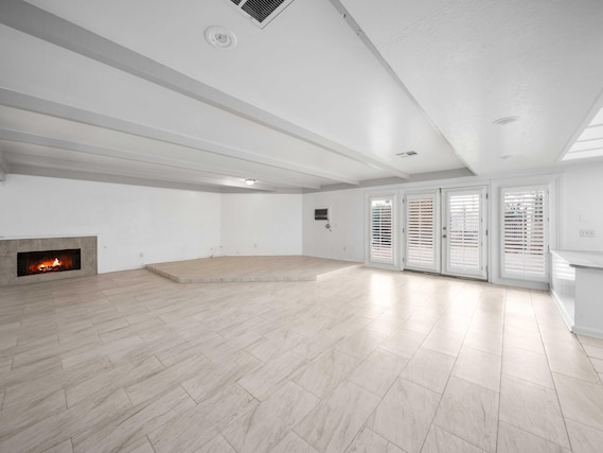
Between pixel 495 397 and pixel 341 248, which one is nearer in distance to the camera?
pixel 495 397

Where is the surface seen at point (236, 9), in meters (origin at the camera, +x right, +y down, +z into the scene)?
(-0.36, -1.21, 1.27)

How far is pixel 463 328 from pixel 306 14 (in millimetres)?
3563

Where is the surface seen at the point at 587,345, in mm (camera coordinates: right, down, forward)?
(3088, 1282, 2557)

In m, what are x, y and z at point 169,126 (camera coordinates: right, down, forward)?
(-1.76, -1.32, 3.00)

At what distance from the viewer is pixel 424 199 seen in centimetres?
587

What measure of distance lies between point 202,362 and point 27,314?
3217mm

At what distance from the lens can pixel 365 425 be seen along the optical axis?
1484 mm

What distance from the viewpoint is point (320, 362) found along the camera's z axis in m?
2.16

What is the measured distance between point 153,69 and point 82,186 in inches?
224

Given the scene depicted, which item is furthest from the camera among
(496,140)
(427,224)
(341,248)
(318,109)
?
(341,248)

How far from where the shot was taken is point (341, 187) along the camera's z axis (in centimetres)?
740

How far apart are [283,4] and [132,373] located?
2932mm

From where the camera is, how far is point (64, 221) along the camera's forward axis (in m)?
5.30

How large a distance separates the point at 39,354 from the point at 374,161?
5.30m

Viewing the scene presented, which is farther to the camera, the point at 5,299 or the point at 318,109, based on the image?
the point at 5,299

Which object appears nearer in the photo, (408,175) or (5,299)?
(5,299)

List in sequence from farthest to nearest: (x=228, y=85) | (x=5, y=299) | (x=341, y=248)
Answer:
(x=341, y=248) → (x=5, y=299) → (x=228, y=85)

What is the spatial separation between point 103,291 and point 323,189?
6297mm

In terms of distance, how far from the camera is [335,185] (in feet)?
24.8

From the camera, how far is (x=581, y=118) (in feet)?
7.91

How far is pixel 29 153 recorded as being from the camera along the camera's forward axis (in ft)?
13.3

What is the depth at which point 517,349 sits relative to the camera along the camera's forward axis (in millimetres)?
2439
